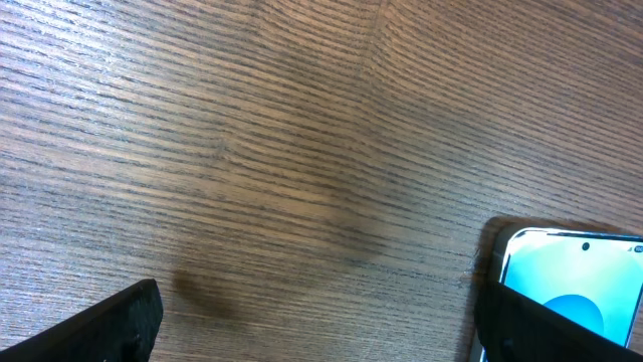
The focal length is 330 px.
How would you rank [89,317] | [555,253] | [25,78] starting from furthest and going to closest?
1. [555,253]
2. [25,78]
3. [89,317]

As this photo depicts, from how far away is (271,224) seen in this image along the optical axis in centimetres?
11.1

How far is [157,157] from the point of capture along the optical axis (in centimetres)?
10.0

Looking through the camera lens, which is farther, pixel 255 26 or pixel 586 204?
pixel 586 204

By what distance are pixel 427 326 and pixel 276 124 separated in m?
0.10

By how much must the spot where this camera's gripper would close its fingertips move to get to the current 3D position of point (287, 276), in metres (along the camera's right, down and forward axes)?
(-0.011, -0.001, 0.020)

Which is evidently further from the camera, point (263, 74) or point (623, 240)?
point (623, 240)

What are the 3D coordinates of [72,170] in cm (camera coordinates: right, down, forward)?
(-7.4, -0.4, 9.6)

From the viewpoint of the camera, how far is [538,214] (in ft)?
0.43

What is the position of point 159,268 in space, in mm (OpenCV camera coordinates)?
(-53, 28, 106)

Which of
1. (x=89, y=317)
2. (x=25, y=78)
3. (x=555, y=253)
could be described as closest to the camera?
(x=89, y=317)

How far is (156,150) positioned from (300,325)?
78 mm

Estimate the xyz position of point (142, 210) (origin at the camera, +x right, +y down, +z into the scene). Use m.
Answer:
(-0.057, 0.009, 0.102)

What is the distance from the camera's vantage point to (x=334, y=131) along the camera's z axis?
110 mm

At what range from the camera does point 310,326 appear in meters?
0.12

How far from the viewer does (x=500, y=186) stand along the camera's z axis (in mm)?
126

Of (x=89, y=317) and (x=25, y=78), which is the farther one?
(x=25, y=78)

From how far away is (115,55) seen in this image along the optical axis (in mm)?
94

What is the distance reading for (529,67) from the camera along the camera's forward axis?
12.1cm

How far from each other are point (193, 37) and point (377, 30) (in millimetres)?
58

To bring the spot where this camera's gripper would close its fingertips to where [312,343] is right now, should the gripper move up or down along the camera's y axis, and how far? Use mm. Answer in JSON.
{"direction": "down", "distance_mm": 26}

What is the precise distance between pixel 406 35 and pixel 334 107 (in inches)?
1.37

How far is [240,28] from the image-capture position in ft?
0.33

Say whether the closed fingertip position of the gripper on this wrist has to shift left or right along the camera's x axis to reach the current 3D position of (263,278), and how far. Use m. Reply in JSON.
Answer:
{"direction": "left", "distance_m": 0.019}

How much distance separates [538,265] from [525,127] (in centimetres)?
5.4

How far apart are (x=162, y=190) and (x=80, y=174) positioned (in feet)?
0.08

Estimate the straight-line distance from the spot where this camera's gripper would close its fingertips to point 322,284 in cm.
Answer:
2.3
